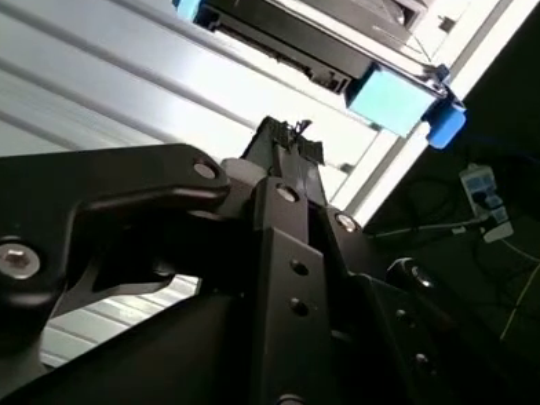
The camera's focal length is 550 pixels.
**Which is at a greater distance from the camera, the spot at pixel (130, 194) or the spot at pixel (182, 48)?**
spot at pixel (182, 48)

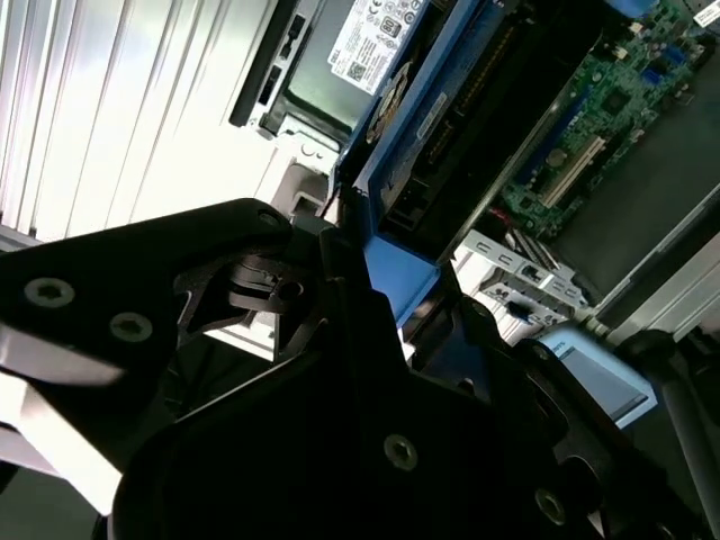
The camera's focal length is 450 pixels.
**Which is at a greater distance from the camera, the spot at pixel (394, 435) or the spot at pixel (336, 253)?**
spot at pixel (336, 253)

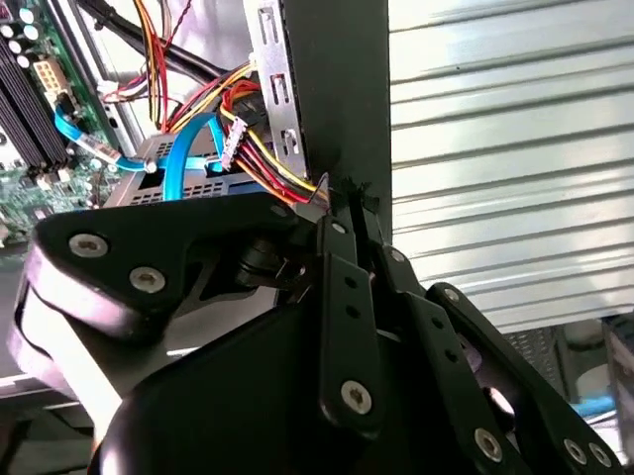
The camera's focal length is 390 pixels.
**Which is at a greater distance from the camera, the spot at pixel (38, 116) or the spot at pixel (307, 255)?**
spot at pixel (38, 116)

